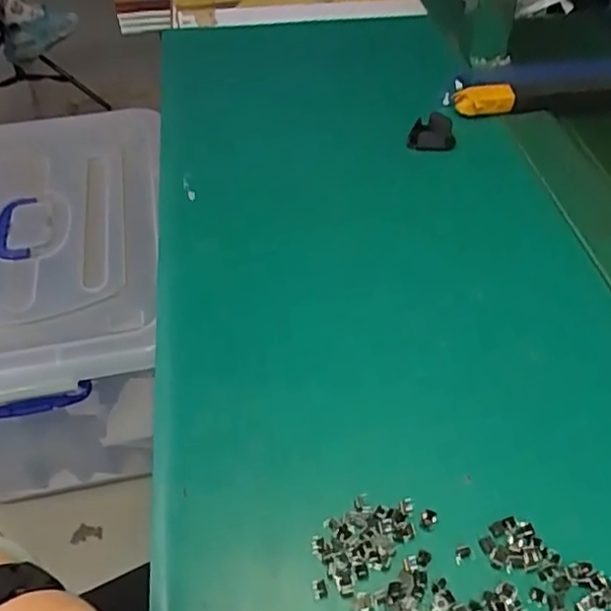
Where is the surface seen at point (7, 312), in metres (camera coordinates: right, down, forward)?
(-0.433, 0.011, 0.901)

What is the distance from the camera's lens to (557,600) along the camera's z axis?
11.23 inches

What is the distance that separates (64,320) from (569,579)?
749 mm

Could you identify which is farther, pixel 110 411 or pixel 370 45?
pixel 110 411

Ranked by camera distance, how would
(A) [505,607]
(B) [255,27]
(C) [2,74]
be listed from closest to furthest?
(A) [505,607], (B) [255,27], (C) [2,74]

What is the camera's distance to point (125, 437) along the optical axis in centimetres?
105.1

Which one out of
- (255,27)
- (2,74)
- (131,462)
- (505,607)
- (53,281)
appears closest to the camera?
(505,607)

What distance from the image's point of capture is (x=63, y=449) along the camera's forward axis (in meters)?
1.040

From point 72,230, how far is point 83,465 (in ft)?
1.327

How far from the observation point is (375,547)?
0.981ft

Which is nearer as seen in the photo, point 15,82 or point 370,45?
point 370,45

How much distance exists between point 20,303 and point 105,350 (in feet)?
0.574

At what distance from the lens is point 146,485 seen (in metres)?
1.149

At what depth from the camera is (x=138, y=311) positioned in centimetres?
86.9

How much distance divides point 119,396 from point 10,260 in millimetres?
277

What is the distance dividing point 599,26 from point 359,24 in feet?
1.161

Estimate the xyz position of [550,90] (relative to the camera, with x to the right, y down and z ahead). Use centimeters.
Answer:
(22.1, -19.4, 56.0)

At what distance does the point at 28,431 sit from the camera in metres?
1.010

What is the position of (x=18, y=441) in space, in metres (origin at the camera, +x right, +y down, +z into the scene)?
(-0.465, 0.219, 1.005)

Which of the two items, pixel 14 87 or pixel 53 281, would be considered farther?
pixel 14 87

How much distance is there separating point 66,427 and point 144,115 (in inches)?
23.08

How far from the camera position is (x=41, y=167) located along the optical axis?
3.825 ft

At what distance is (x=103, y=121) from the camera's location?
1.194m
